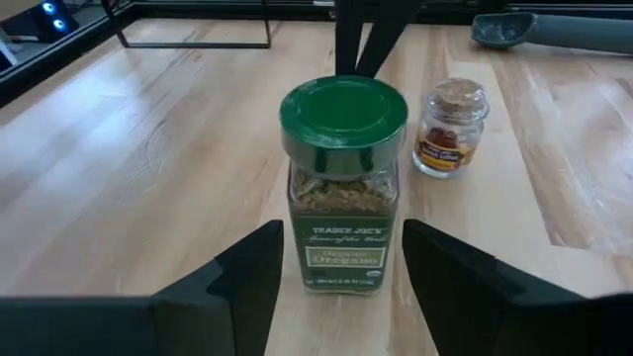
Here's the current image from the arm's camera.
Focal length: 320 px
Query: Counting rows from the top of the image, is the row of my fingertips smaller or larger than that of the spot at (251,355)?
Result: The row number is smaller for the fingertips.
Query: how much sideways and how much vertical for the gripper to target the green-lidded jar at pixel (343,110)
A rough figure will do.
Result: Shift it 2 mm left and 41 mm up.
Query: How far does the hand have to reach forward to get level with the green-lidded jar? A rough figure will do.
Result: 13 mm in the pointing direction.
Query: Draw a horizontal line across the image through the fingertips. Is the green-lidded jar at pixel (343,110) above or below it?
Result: The green-lidded jar at pixel (343,110) appears above the fingertips in the image.
